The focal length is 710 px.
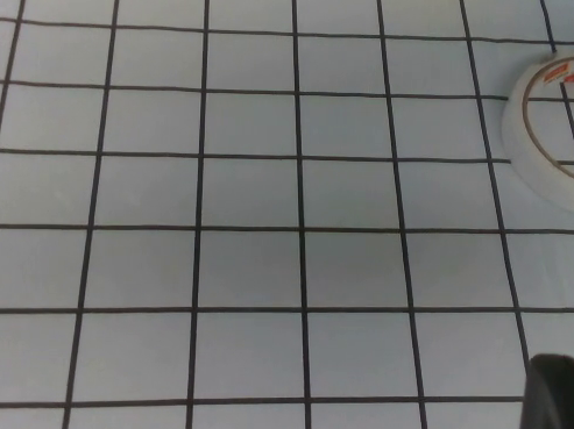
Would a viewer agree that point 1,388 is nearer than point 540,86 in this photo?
Yes

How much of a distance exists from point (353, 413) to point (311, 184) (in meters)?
0.12

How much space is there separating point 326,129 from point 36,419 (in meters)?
0.19

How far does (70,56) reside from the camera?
15.08 inches

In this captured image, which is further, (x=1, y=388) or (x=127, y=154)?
(x=127, y=154)

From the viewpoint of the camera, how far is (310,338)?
1.025 feet

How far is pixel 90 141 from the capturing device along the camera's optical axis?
35.7 cm

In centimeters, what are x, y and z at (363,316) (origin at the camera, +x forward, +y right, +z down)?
(31.9, 3.5, 4.7)

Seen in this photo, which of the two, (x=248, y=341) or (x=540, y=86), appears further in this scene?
(x=540, y=86)

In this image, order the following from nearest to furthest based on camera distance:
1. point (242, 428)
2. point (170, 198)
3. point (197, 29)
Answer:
1. point (242, 428)
2. point (170, 198)
3. point (197, 29)

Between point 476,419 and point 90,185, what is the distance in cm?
20.7

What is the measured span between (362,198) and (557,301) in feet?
0.34

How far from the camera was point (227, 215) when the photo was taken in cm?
34.1

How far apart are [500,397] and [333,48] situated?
0.21 metres

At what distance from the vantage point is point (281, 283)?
32.5 centimetres

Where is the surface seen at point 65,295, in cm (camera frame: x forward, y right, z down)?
(31.5, -9.7, 3.6)

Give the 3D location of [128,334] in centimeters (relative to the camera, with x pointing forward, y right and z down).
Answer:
(30.8, -6.8, 5.2)

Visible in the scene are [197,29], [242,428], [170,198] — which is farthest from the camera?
[197,29]

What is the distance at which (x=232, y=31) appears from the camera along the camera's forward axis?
1.312ft

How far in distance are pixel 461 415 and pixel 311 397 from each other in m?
0.07

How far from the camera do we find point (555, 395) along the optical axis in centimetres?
9.7

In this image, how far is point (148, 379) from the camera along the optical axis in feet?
0.98

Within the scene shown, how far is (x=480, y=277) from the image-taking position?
1.092 ft
